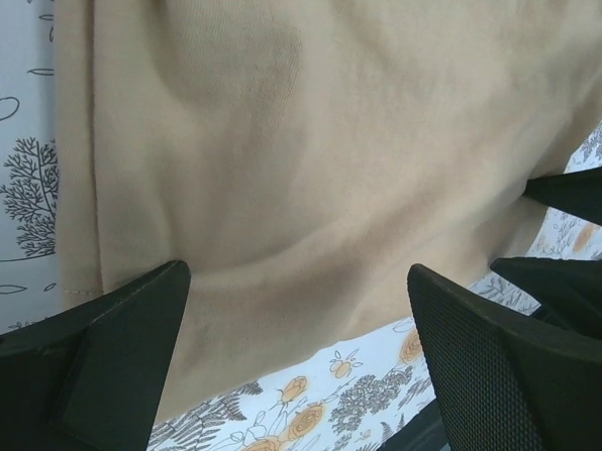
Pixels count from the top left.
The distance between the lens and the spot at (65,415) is 7.4 cm.
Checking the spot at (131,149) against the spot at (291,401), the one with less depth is the spot at (131,149).
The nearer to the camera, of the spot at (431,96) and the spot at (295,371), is the spot at (431,96).
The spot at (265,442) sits 24.5 cm from the camera.
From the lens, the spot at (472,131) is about 21.3 cm away.
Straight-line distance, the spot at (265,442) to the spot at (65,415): 19.9 cm.
